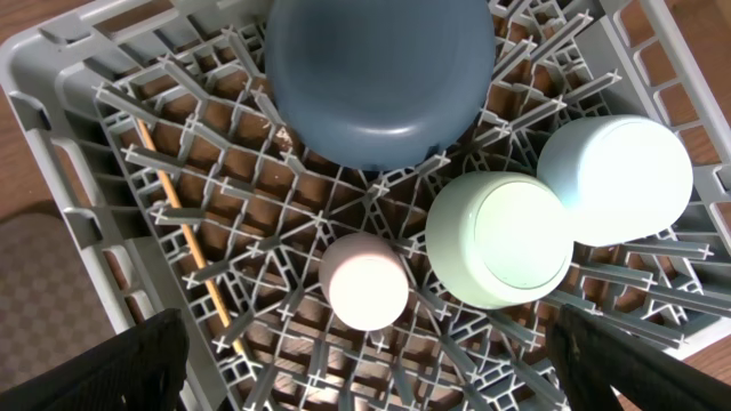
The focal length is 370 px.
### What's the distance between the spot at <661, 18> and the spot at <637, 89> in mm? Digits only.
61

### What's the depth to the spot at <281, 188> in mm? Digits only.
366

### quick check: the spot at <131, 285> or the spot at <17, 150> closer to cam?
spot at <131, 285>

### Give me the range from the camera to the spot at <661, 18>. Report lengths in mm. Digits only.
294

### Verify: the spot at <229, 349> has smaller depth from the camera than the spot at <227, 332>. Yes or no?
No.

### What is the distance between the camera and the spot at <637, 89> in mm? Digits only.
335

